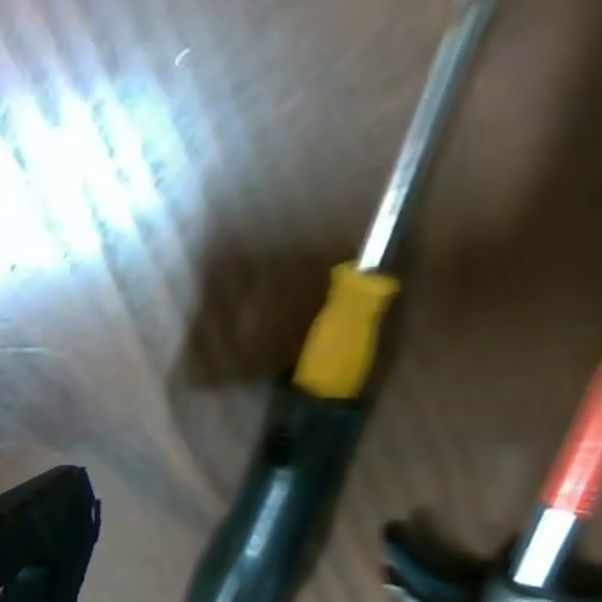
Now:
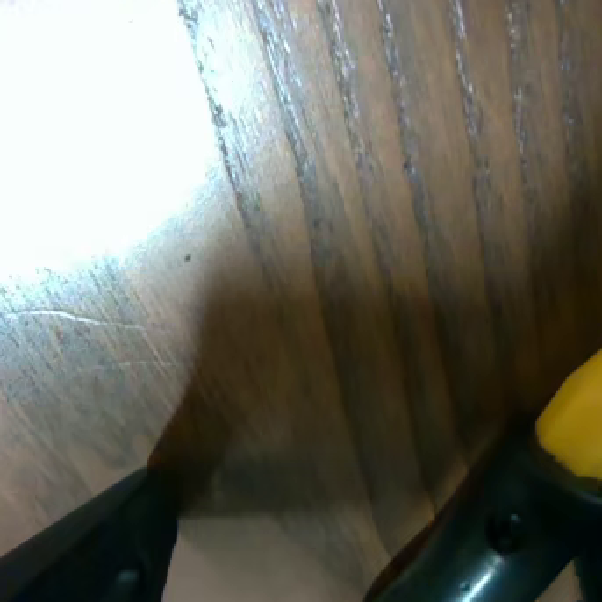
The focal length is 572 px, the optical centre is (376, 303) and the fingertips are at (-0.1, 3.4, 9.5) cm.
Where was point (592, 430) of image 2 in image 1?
[327, 365]
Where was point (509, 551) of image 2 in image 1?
[285, 464]
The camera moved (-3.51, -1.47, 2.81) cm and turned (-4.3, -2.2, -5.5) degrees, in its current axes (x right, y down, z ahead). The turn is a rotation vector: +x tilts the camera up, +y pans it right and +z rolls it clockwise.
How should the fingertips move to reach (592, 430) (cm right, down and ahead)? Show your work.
In image 1: (327, 365)
Lens distortion: small
Without the rotation = (327, 365) rotated by (4.3, 2.2, 5.5) degrees = (346, 318)
Disparity in x = 346 − 592 = -246 px
Pixels from centre = 346 − 376 = -30 px
Depth = (focal length × move right − pixels from centre × move ahead) / disparity = (572 × (-3.51) − (-30) × 2.81) / (-246) = (-2007.72 − (-84.3)) / (-246) = -1923.42 / (-246) = 7.8 cm
Right of the camera = (x − centre x) × depth / focal length = (592 − 376) × 7.8 / 572 = 2.9 cm
Down from the camera = (y − centre y) × depth / focal length = (430 − 303) × 7.8 / 572 = 1.7 cm
Offset = (right, down, depth) − fingertips = (2.9, 1.7, 7.8) − (-0.1, 3.4, 9.5) = (3.0, -1.7, -1.7) cm
If I closed now, would that point be between the fingertips? no
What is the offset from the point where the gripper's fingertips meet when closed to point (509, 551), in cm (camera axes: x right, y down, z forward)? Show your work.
In image 1: (285, 464)
Lens distortion: small
Without the rotation = (285, 464) rotated by (4.3, 2.2, 5.5) degrees = (296, 410)
Disparity in x = 296 − 509 = -213 px
Pixels from centre = 296 − 376 = -80 px
Depth = (focal length × move right − pixels from centre × move ahead) / disparity = (572 × (-3.51) − (-80) × 2.81) / (-213) = (-2007.72 − (-224.8)) / (-213) = -1782.92 / (-213) = 8.4 cm
Right of the camera = (x − centre x) × depth / focal length = (509 − 376) × 8.4 / 572 = 2.0 cm
Down from the camera = (y − centre y) × depth / focal length = (551 − 303) × 8.4 / 572 = 3.6 cm
Offset = (right, down, depth) − fingertips = (2.0, 3.6, 8.4) − (-0.1, 3.4, 9.5) = (2.1, 0.2, -1.1) cm
If I closed now, would that point be between the fingertips? maybe
